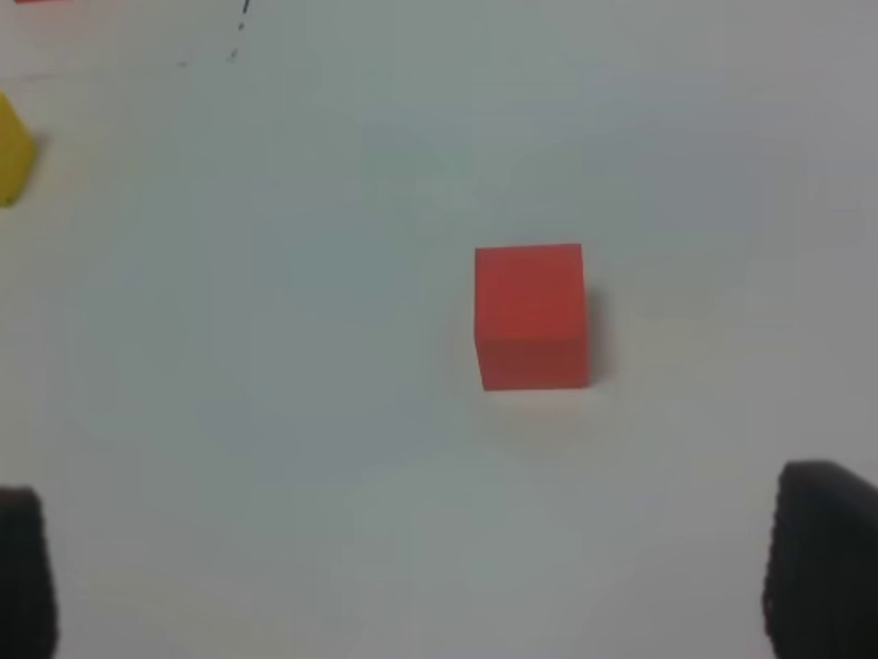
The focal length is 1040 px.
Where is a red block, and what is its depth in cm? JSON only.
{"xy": [532, 318], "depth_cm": 37.3}
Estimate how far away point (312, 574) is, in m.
0.363
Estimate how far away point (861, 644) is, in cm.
10.0
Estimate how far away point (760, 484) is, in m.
0.356
